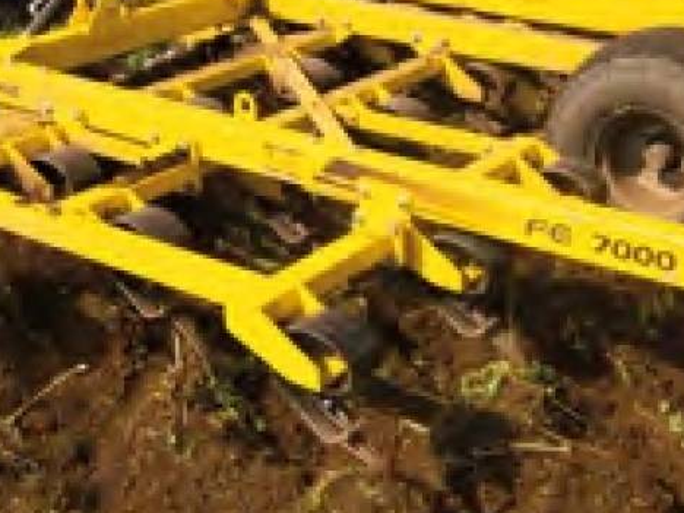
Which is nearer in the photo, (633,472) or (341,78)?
(633,472)

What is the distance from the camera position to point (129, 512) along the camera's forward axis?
3.96 metres

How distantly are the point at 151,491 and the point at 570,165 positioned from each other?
1.50 meters

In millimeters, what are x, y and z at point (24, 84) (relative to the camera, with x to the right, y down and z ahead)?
(-1010, -552, 4600)

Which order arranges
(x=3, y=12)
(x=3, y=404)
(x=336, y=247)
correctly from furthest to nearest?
(x=3, y=12) → (x=3, y=404) → (x=336, y=247)

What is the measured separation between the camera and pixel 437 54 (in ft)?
16.4

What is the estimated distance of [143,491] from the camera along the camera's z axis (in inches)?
157

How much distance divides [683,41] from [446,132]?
79cm

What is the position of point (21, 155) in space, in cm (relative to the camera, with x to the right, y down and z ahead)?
(-99, -32, 449)

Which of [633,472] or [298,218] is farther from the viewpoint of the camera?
[298,218]

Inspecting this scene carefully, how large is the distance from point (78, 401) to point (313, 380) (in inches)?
48.8

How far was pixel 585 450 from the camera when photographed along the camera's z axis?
4048mm

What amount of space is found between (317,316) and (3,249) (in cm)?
173

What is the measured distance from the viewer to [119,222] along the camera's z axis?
408cm

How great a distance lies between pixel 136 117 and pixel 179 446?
1.01 metres

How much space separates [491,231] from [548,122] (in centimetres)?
75

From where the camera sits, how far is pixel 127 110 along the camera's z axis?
4.35 meters

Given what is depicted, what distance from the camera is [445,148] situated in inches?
173

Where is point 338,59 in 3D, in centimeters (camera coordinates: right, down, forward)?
(-1, -81, 576)

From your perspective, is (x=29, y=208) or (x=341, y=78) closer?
(x=29, y=208)

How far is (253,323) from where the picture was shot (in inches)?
135

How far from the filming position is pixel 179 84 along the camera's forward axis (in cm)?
481

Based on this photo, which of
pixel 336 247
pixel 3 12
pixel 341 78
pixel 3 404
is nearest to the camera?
pixel 336 247
